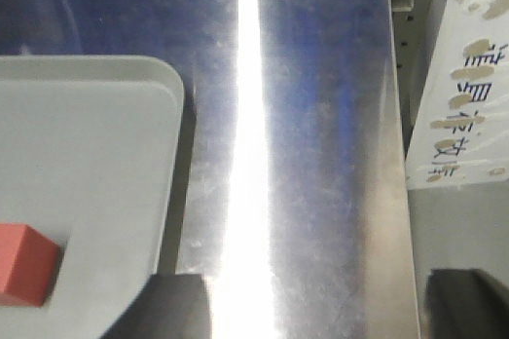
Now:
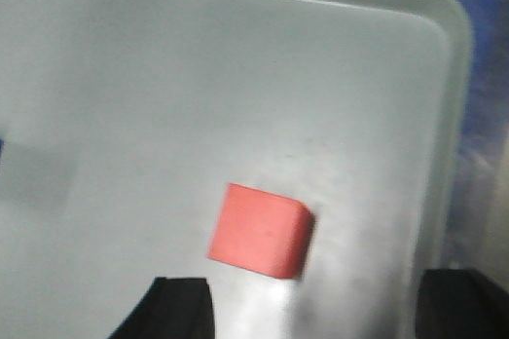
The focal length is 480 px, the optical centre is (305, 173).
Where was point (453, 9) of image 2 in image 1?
[173, 70]
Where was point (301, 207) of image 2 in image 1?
[22, 225]
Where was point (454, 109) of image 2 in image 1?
[179, 142]
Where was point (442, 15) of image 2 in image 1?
[168, 76]
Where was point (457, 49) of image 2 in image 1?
[182, 99]
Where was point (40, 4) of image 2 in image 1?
out of view
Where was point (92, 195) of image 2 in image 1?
out of view
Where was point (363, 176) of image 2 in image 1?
[106, 206]
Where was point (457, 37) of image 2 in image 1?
[181, 91]
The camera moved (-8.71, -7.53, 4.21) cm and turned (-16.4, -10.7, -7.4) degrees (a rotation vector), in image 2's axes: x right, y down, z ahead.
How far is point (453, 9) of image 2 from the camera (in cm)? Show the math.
Match in image 1: (173, 70)
Lens distortion: small
Without the rotation = (173, 70) rotated by (16.4, 10.7, 7.4) degrees = (281, -94)
Disparity in x = 281 - 453 = -172 px
Pixels from centre = 281 - 305 = -24 px
Depth = (focal length · move right - pixels from centre · move ahead) / disparity = (480 · (-8.71) - (-24) · 4.21) / (-172) = (-4180.8 - (-101.04)) / (-172) = -4079.76 / (-172) = 23.7 cm
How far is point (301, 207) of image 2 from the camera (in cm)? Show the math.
Match in image 1: (22, 225)
Lens distortion: small
Without the rotation = (22, 225) rotated by (16.4, 10.7, 7.4) degrees = (133, 59)
Disparity in x = 133 - 301 = -168 px
Pixels from centre = 133 - 305 = -172 px
Depth = (focal length · move right - pixels from centre · move ahead) / disparity = (480 · (-8.71) - (-172) · 4.21) / (-168) = (-4180.8 - (-724.12)) / (-168) = -3456.68 / (-168) = 20.6 cm
